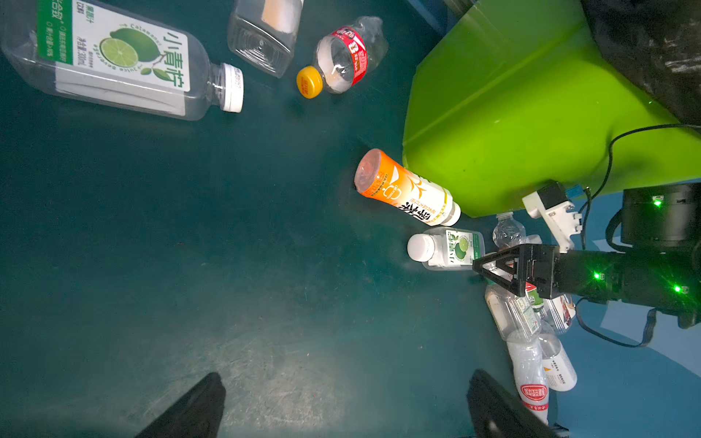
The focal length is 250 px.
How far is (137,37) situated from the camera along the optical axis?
0.20 meters

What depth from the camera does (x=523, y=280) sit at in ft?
1.04

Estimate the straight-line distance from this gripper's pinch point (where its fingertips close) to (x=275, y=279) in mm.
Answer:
199

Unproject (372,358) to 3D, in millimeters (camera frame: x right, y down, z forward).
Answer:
(36, 154, 332)

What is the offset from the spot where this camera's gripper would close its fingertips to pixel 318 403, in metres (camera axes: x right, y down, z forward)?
(-0.031, 0.131, 0.193)

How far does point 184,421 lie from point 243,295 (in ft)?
0.65

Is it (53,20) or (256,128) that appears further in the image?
(256,128)

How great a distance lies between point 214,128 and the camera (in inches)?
10.28

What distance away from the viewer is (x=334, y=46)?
296 mm

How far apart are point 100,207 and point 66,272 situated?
0.05 m

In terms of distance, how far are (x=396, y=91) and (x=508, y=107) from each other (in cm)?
19.7

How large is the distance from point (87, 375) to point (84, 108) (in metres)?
0.21

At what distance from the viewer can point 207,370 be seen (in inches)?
9.21

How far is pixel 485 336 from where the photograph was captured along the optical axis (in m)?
0.47

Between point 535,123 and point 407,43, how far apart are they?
290 millimetres

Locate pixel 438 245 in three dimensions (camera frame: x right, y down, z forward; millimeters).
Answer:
(139, 13, 371)

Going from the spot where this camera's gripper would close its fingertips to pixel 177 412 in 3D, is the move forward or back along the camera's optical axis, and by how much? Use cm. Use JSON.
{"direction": "back", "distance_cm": 2.2}

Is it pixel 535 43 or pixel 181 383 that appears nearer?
pixel 181 383

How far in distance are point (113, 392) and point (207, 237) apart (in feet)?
0.45

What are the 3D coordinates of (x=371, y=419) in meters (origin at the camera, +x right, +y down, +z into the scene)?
(0.034, 0.223, 0.322)

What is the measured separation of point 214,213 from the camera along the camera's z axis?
0.25 meters

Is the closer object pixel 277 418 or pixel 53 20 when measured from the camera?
pixel 53 20

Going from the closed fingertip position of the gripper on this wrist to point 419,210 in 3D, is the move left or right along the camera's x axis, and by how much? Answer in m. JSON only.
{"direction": "right", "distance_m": 0.107}

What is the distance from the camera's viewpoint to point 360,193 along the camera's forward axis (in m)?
0.33

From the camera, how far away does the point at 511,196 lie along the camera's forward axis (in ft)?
1.31

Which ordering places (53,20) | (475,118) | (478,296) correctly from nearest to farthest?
(53,20), (475,118), (478,296)

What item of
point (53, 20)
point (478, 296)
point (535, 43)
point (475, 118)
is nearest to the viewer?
point (53, 20)
